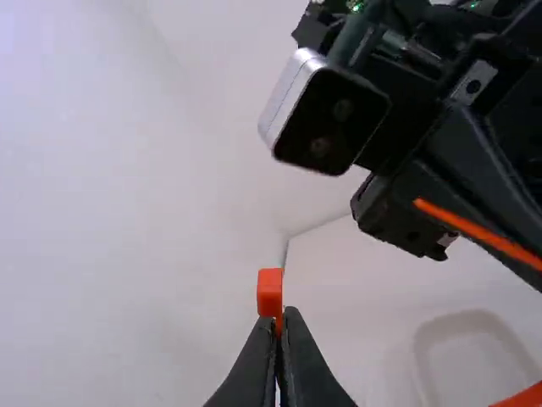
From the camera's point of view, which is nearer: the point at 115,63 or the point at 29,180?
The point at 29,180
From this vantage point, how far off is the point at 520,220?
About 9.9cm
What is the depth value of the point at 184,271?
About 57.7cm
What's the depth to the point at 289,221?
About 107.1cm
